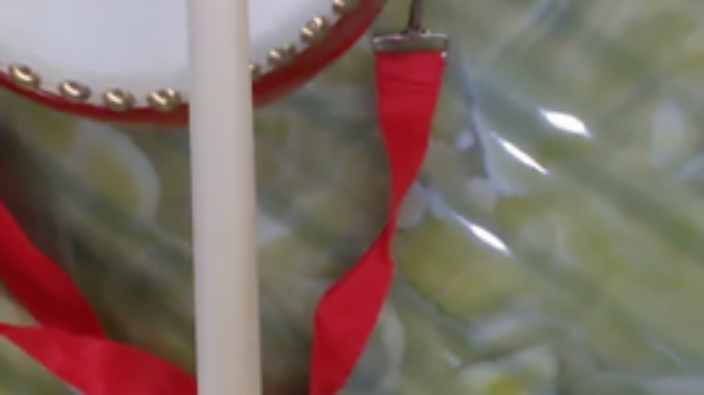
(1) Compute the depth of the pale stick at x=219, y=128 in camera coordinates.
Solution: Roughly 17.8 cm.
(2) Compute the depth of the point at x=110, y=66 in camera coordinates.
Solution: Roughly 33.4 cm.
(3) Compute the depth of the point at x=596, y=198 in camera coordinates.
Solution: Roughly 45.9 cm.
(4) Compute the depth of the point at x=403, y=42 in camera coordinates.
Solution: Roughly 44.0 cm.
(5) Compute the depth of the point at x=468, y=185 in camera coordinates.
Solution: Roughly 45.6 cm.
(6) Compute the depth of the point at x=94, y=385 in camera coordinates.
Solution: Roughly 43.0 cm.
